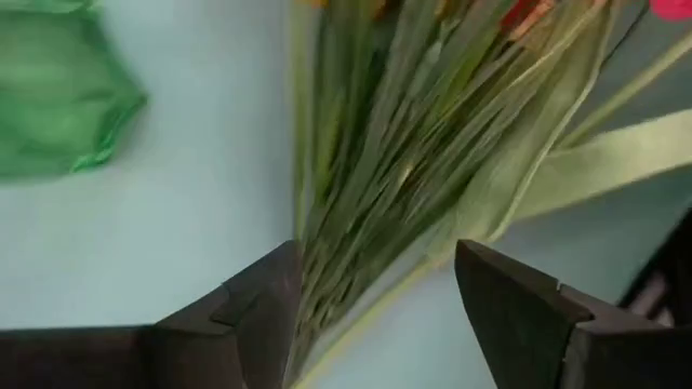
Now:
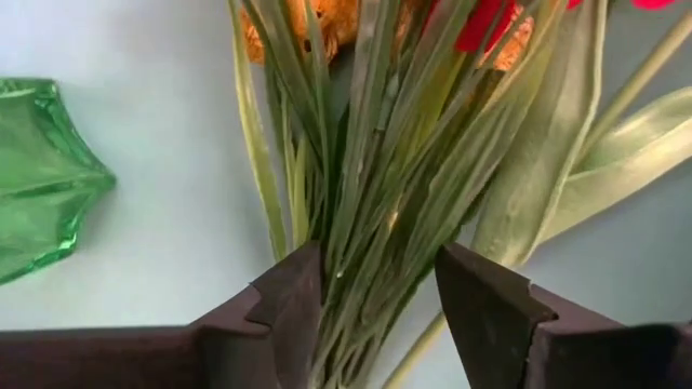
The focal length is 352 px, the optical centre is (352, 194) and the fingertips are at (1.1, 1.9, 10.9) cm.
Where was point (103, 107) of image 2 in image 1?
[142, 26]
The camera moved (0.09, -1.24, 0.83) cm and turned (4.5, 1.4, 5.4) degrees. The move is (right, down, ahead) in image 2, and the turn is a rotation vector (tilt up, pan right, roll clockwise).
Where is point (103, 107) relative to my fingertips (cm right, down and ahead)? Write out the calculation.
In image 1: (142, 26)
Lens distortion: small
With the camera's turn undone = (142, 26) rotated by (-4.5, -1.4, -5.4) degrees = (124, 77)
Shift in y = 77 - 107 = -30 px
Pixels from centre = 77 - 194 = -117 px
Depth = (focal length × move down - pixels from centre × move ahead) / shift = (352 × (-1.24) - (-117) × 0.83) / (-30) = (-436.48 - (-97.11)) / (-30) = -339.37 / (-30) = 11.3 cm
Right of the camera = (x - centre x) × depth / focal length = (103 - 352) × 11.3 / 352 = -8.0 cm
Down from the camera = (y - centre y) × depth / focal length = (107 - 194) × 11.3 / 352 = -2.8 cm
From the fingertips = (right, down, depth) - fingertips = (-8.0, -2.8, 11.3) - (1.1, 1.9, 10.9) = (-9.1, -4.7, 0.4) cm
Is that point where the fingertips would close? no
